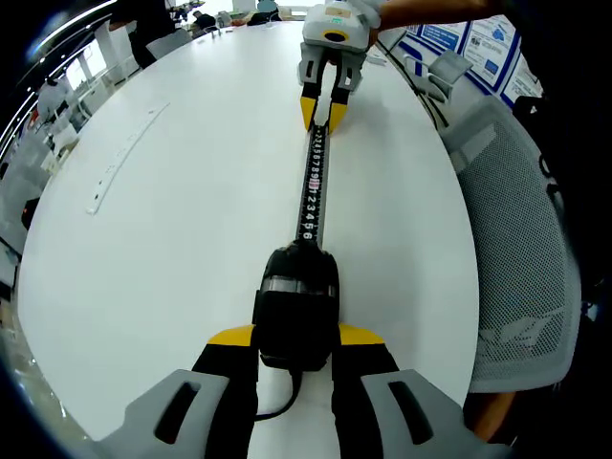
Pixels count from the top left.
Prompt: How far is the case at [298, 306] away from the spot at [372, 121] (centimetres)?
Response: 32.0 centimetres.

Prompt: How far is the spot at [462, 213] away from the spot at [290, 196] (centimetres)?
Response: 24.9 centimetres.

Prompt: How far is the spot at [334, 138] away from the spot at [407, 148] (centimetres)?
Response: 12.1 centimetres.

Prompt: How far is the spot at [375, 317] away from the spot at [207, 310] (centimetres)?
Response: 16.1 centimetres.

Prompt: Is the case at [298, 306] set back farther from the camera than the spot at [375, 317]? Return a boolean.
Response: False

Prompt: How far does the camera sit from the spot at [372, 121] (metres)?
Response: 0.289 metres.

